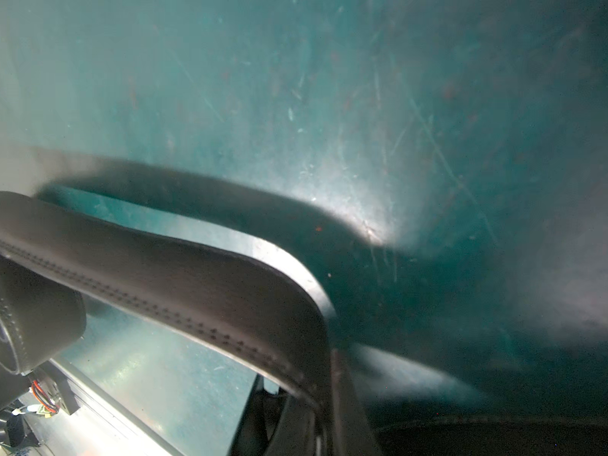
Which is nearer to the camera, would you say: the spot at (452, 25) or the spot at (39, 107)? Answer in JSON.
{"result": "spot at (452, 25)"}

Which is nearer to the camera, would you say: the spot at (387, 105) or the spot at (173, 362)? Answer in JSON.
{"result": "spot at (387, 105)"}

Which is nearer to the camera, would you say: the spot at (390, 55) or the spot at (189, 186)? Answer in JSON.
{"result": "spot at (390, 55)"}

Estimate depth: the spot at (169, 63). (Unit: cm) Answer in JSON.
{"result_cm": 10.2}

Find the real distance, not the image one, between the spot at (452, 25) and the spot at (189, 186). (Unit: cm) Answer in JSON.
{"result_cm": 11.0}

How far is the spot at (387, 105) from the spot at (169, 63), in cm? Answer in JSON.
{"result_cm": 8.7}

